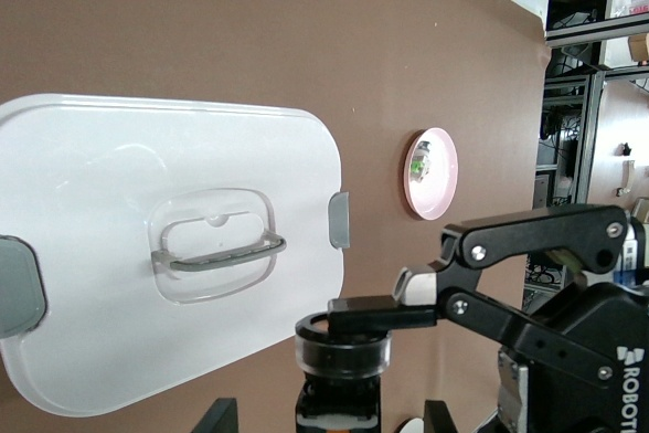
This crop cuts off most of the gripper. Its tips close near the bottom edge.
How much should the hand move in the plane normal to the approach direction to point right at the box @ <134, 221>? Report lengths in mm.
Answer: left 162 and up 85
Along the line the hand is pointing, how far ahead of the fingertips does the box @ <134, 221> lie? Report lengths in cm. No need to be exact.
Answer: 17
